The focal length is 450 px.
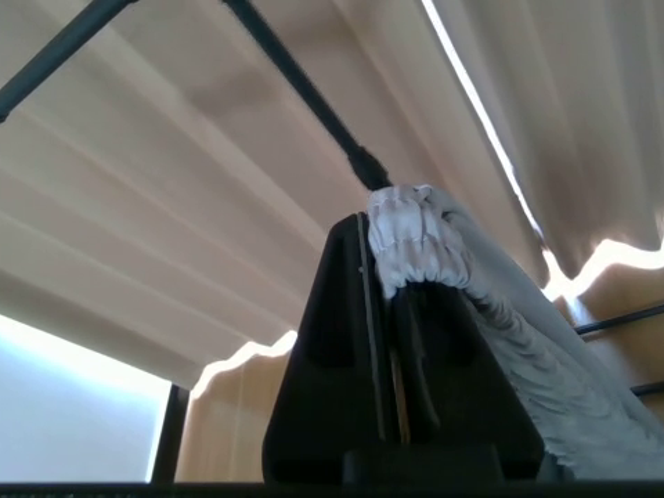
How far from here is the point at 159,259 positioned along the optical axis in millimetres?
1155

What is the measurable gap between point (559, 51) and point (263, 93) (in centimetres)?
47.8

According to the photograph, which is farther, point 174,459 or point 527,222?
point 174,459

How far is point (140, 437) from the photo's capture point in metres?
1.609

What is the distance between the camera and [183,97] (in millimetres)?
746

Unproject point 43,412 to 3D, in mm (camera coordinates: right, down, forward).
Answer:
(-857, 488, 1368)

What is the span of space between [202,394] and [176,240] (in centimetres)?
92.5

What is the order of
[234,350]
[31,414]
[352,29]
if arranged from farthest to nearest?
[234,350] > [31,414] > [352,29]

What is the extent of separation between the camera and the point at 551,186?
3.089 feet

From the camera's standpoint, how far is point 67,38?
40.7 cm

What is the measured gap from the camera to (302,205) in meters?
0.965

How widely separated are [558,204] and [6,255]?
4.326 feet

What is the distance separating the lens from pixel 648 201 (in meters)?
0.960

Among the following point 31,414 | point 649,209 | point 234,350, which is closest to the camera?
point 649,209

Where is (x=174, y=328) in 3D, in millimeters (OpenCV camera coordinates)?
(-507, 256, 1486)

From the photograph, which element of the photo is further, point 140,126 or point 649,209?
point 649,209

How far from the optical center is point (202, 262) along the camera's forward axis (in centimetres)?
116.0

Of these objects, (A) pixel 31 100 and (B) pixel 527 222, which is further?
(B) pixel 527 222

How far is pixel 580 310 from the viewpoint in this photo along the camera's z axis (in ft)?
3.754

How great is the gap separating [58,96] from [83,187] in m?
0.227

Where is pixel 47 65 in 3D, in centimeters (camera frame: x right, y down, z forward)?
(-26.3, -17.0, 42.5)

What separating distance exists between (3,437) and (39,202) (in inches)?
28.89

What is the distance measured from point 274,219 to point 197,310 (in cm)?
50.2
